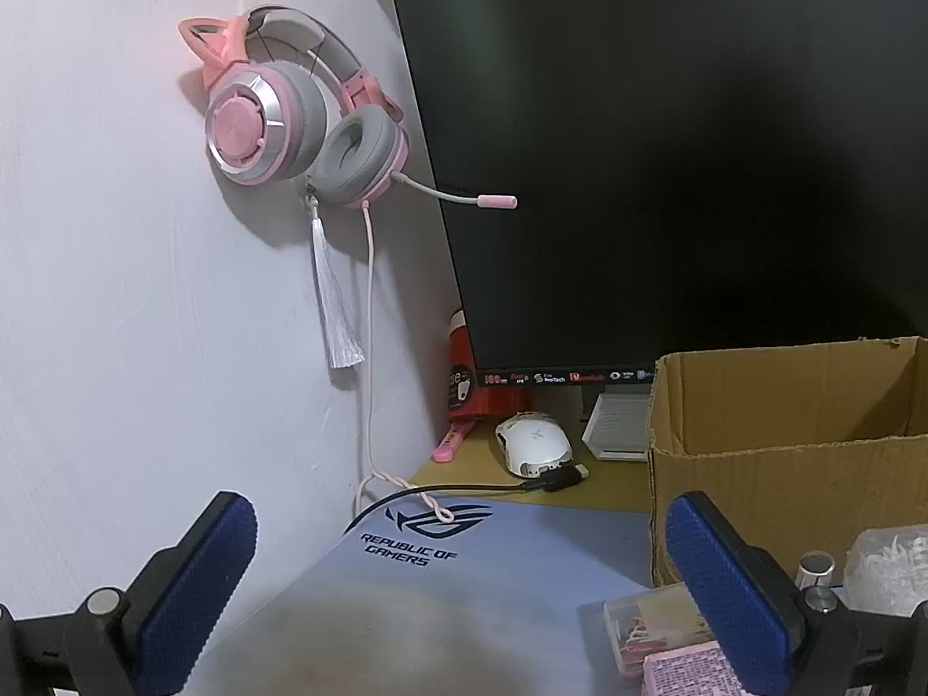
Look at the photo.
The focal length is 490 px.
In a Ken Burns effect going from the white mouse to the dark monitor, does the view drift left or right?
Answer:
Right
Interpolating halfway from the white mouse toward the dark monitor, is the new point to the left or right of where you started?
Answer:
Right
